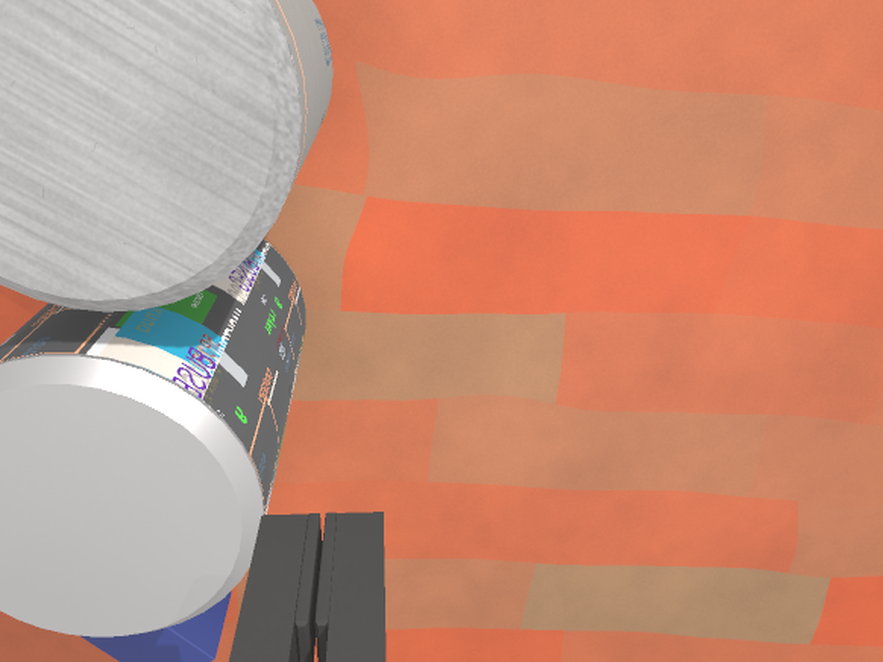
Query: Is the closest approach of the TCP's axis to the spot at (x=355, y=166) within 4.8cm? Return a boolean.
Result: True
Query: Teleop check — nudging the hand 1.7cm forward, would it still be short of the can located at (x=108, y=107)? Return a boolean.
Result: True
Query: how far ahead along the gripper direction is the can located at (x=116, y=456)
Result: Along where the gripper points, the separation between its tips and the can located at (x=116, y=456) is 2.7cm.
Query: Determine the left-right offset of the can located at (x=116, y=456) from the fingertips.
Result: With respect to the gripper tips, the lateral displacement of the can located at (x=116, y=456) is 4.4cm left.
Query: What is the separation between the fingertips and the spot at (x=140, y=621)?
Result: The separation between the fingertips and the spot at (x=140, y=621) measures 7.1cm.
